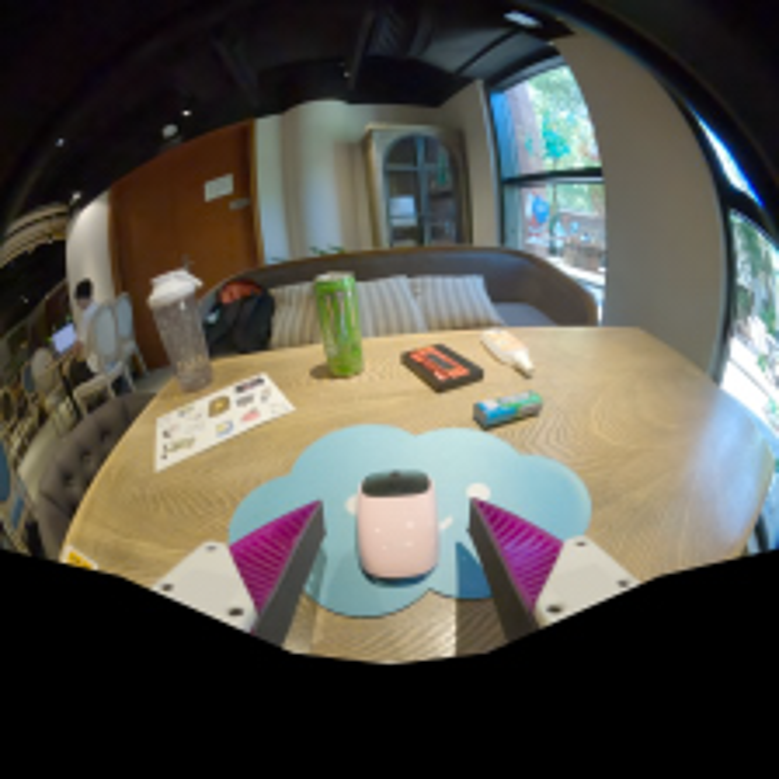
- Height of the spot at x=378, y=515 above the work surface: 40 millimeters
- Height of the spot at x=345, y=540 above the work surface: 0 millimeters
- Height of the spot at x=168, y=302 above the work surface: 168 millimeters
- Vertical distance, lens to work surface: 213 millimeters
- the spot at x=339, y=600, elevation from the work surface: 0 millimeters
